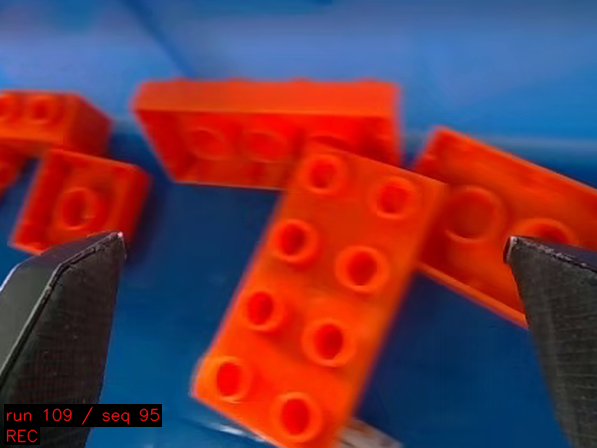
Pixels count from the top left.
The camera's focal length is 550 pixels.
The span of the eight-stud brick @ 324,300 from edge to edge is 32 mm.
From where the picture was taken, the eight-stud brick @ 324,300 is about 116 mm away.
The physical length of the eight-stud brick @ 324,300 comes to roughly 62 mm.
